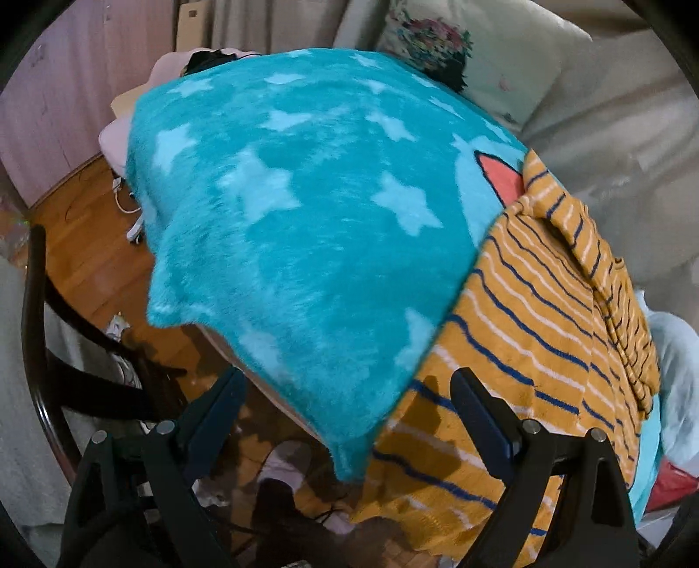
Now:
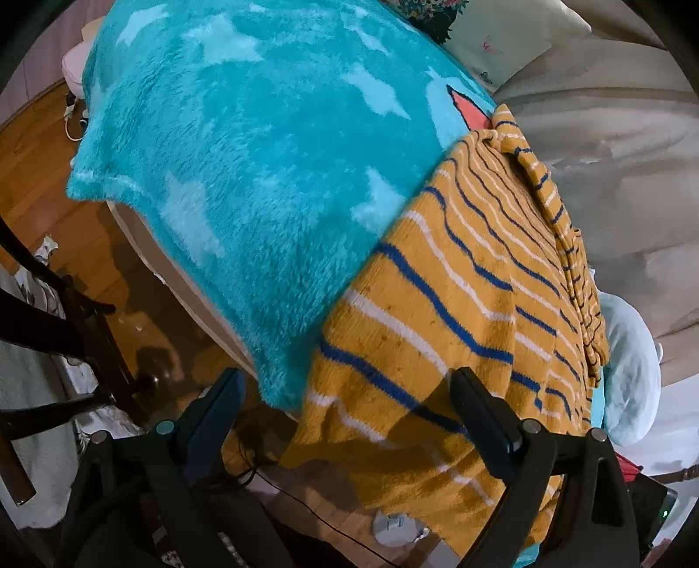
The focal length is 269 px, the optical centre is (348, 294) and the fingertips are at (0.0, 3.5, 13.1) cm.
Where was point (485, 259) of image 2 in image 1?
[512, 357]
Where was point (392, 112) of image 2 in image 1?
[425, 227]
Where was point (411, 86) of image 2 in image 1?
[440, 175]
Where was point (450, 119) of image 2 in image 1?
[481, 200]
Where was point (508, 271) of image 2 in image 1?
[534, 363]
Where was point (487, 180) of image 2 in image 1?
[520, 264]
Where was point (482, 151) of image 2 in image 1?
[515, 227]
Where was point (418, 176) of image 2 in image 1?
[451, 297]
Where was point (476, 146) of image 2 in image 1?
[507, 228]
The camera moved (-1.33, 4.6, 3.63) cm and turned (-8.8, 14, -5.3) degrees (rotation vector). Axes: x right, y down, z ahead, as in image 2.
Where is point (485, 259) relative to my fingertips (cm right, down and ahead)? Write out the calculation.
In image 1: (512, 357)
Lens distortion: too large to triangulate
Depth: about 13.7 cm
Right of the camera: about 7.8 cm
Down from the camera: about -2.0 cm
From the fingertips = (right, down, depth) - fingertips = (7.8, -2.0, 13.7) - (0.0, 3.5, 13.1) = (7.8, -5.5, 0.6) cm
If I closed now, would that point be between the fingertips? no
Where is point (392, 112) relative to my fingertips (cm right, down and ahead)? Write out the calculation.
In image 1: (425, 227)
Lens distortion: too large to triangulate
Depth: about 14.5 cm
Right of the camera: about 2.9 cm
Down from the camera: about -11.9 cm
From the fingertips = (right, down, depth) - fingertips = (2.9, -11.9, 14.5) - (0.0, 3.5, 13.1) = (2.9, -15.4, 1.4) cm
If I closed now, would that point be between the fingertips? no
